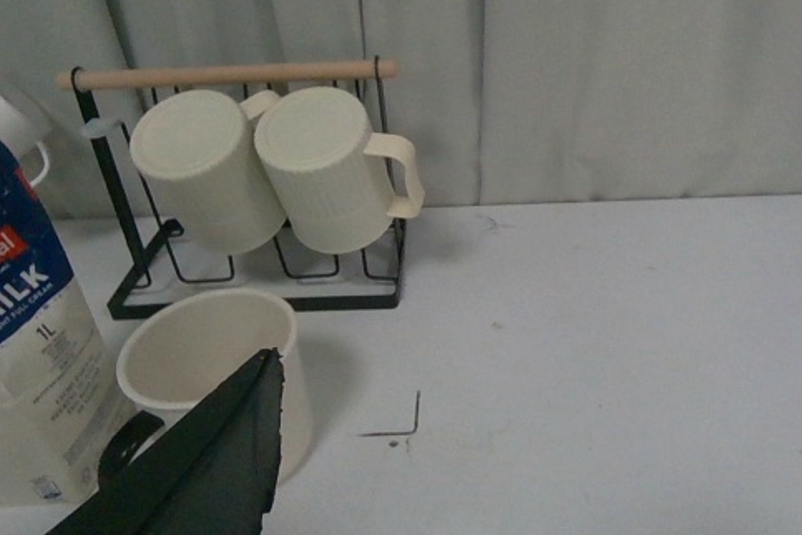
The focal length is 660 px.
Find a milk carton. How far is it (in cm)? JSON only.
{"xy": [34, 404], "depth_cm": 32.3}
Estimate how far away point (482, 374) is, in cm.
44.5
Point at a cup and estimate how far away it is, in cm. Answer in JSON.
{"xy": [322, 153], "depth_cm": 40.3}
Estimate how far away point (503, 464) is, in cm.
38.3
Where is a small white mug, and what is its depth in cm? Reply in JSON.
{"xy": [193, 147], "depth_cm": 40.4}
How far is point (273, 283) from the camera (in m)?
0.517
